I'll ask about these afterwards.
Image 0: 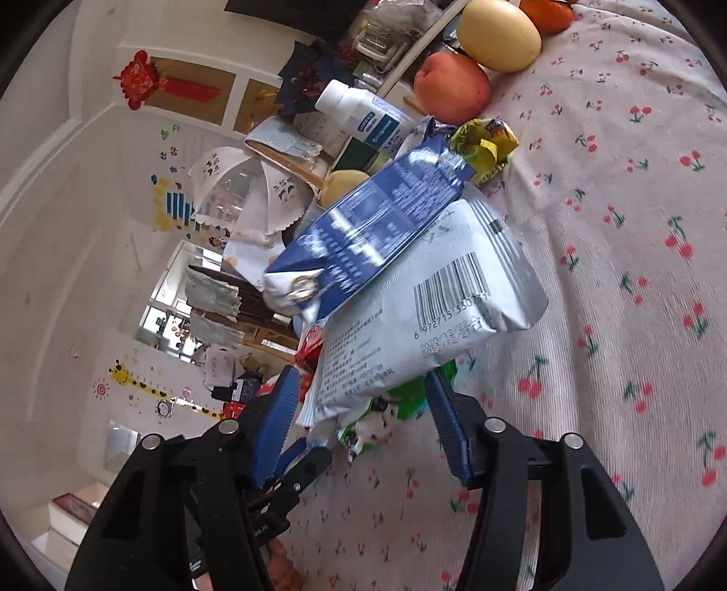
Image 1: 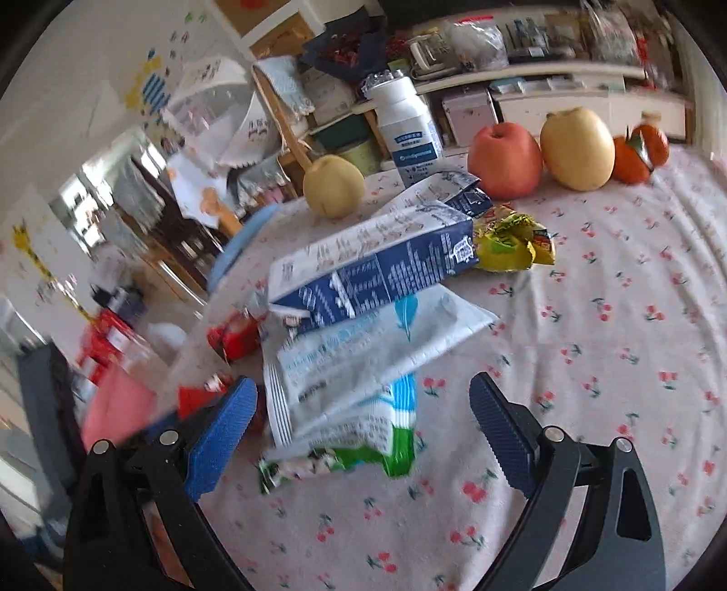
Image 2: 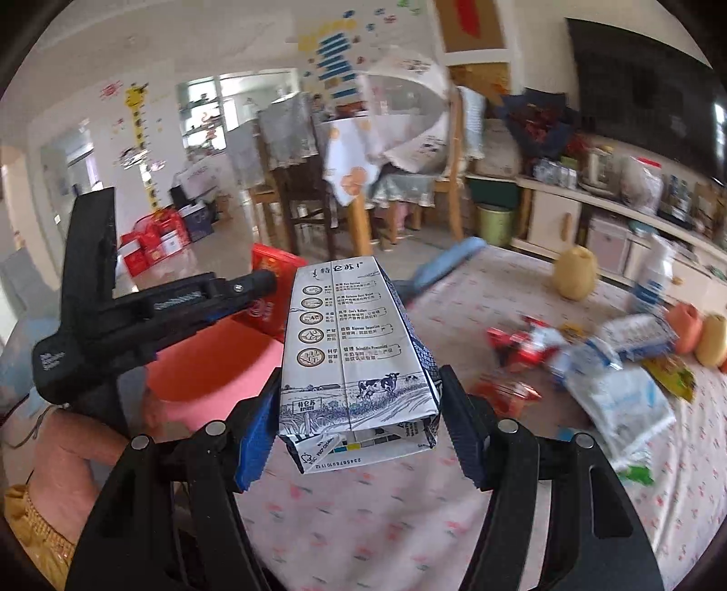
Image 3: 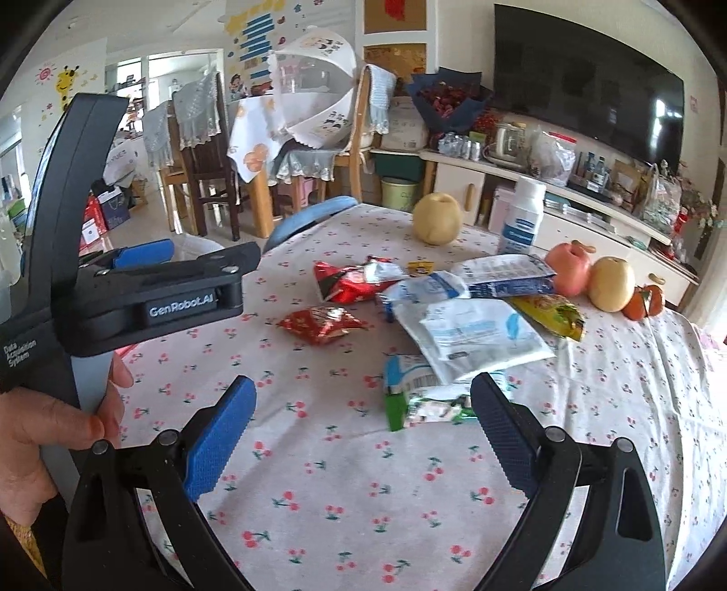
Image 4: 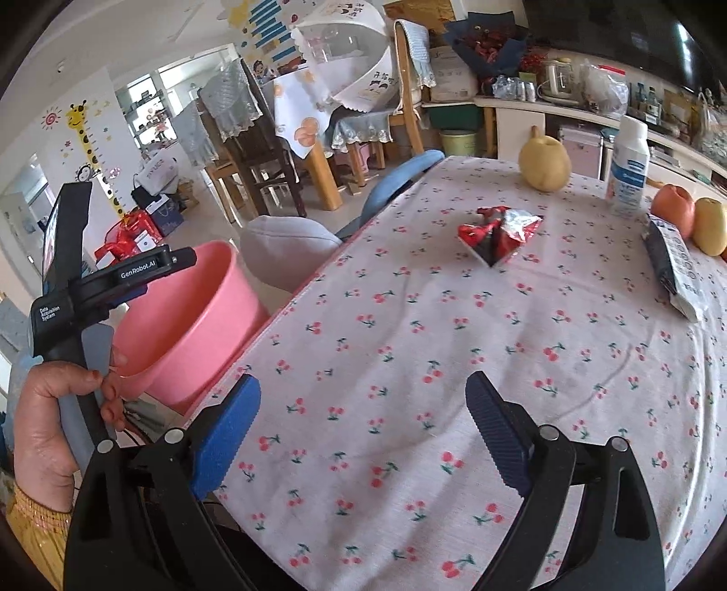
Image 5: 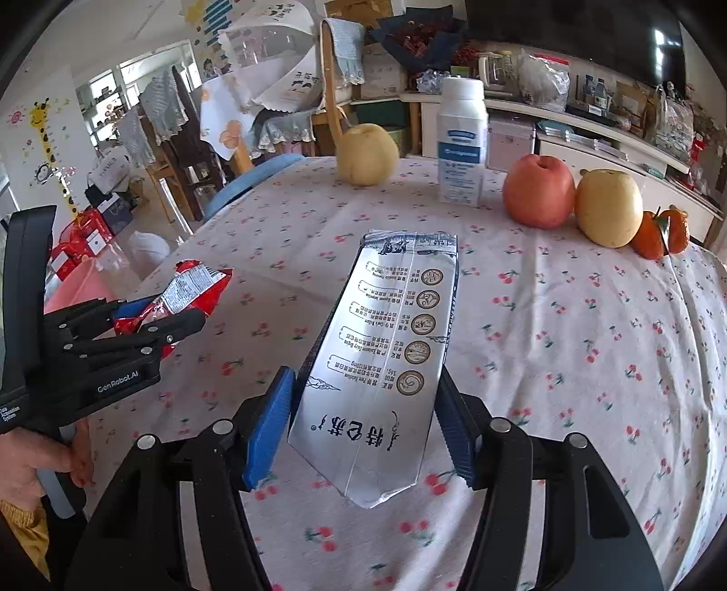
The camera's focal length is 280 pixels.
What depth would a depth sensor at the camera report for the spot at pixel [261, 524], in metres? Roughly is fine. 0.11 m
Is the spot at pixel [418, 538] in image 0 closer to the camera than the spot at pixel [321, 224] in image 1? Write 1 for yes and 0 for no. 1
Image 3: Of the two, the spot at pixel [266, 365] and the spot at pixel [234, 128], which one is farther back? The spot at pixel [234, 128]
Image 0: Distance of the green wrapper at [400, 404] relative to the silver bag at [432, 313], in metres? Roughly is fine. 0.07 m
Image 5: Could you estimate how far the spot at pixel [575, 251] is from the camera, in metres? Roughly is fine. 0.20 m
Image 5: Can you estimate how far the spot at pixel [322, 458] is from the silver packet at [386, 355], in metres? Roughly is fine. 0.05 m
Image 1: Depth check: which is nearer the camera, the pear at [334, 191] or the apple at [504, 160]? The apple
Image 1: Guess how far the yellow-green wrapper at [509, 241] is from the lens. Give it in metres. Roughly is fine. 0.17 m
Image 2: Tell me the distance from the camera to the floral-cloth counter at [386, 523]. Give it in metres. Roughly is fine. 0.16 m
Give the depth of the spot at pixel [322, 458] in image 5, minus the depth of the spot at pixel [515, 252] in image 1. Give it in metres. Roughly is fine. -0.07 m
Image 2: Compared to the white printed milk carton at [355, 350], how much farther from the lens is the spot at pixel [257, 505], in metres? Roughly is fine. 0.06 m
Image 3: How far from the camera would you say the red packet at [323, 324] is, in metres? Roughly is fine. 0.23 m
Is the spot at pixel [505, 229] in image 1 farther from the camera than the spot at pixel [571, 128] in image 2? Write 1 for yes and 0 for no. 0
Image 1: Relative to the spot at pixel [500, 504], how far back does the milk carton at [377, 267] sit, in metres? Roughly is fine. 0.06 m
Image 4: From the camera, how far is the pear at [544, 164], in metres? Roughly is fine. 0.28 m
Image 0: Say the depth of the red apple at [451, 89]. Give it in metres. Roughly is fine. 0.18 m
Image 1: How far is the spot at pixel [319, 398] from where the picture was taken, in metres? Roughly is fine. 0.15 m
